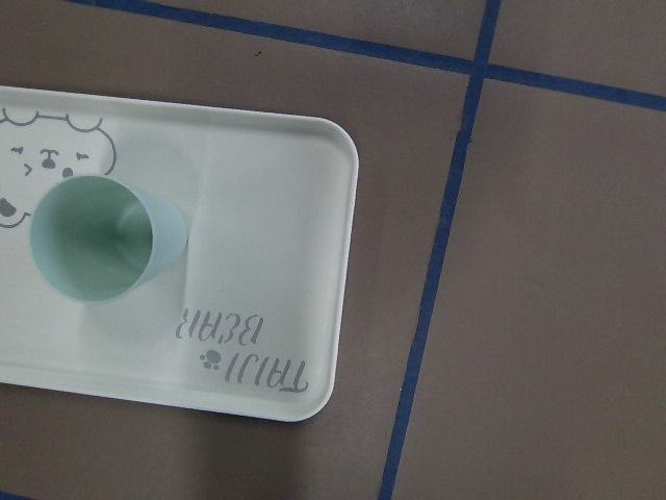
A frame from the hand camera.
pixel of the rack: No rack in view.
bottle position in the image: Bottle not visible.
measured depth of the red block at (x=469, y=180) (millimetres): Not in view.
